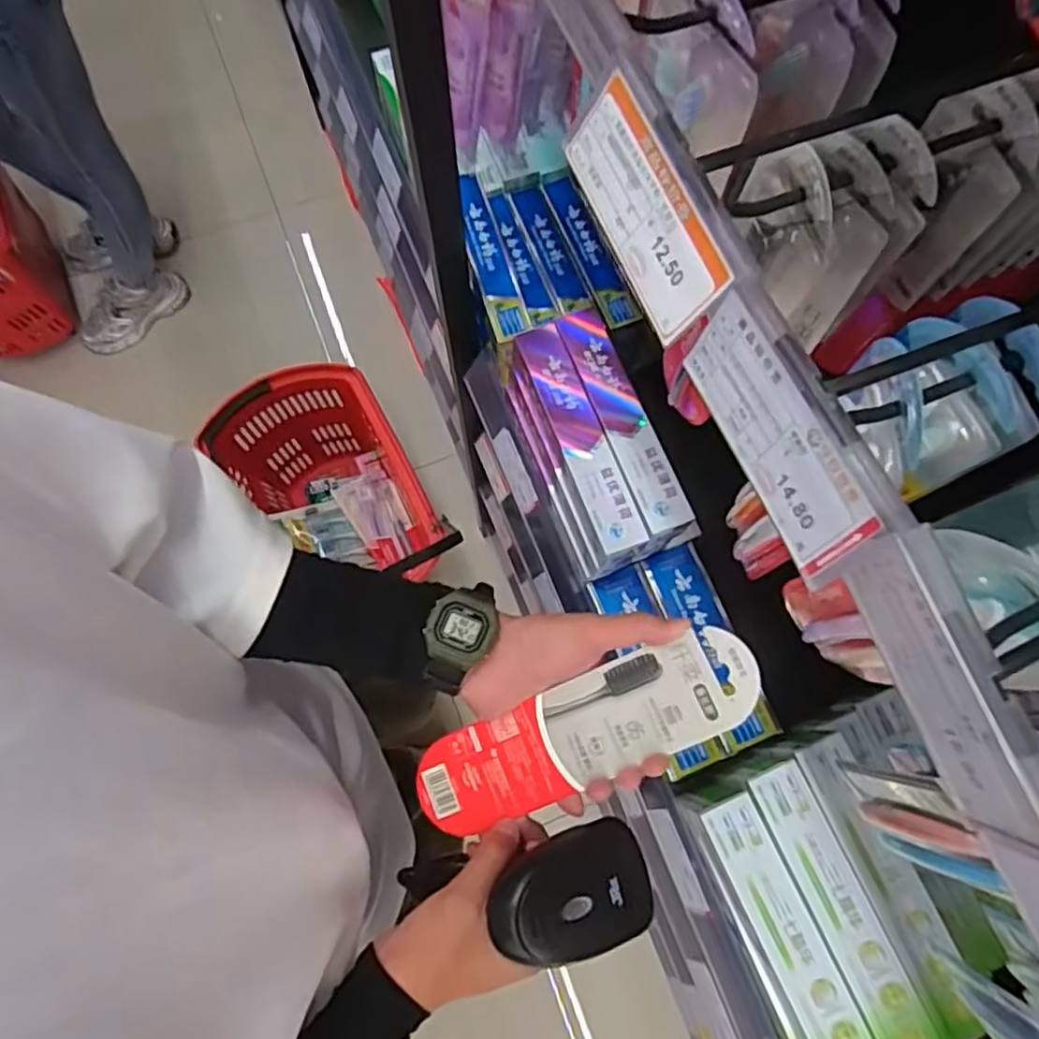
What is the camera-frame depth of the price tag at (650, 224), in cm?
25.9
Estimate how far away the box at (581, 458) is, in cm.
60.1
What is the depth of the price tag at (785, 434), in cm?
23.5
